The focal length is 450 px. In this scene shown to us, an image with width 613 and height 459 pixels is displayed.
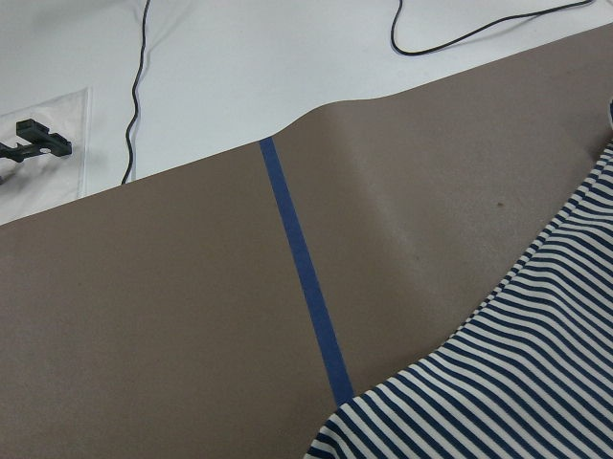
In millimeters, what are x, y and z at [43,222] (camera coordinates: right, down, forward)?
(-194, -7, 328)

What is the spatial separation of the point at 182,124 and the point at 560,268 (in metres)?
0.43

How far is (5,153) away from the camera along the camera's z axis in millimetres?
503

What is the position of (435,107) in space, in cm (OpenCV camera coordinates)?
(9.1, -8.9, 31.6)

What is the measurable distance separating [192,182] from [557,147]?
0.24 m

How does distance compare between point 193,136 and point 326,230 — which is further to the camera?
point 193,136

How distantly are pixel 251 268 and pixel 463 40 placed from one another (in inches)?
15.89

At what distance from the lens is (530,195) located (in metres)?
0.26

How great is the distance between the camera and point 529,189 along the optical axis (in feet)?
0.87

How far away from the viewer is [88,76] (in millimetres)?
608

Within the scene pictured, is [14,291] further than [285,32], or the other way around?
[285,32]

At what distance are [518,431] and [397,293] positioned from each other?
87 mm

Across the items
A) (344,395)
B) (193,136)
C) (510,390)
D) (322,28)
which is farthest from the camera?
(322,28)

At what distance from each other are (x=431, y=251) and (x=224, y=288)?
0.407 ft

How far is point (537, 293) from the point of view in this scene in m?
0.23

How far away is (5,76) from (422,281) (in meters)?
0.70

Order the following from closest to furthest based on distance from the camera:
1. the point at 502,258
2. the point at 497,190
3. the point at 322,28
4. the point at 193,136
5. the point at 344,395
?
the point at 344,395
the point at 502,258
the point at 497,190
the point at 193,136
the point at 322,28

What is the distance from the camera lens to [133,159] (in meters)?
0.50

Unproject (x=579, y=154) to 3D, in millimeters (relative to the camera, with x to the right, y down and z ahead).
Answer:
(168, -48, 273)

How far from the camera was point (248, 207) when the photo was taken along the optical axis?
0.30 metres

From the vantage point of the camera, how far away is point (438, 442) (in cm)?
18.8

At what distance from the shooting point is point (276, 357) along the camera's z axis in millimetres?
240
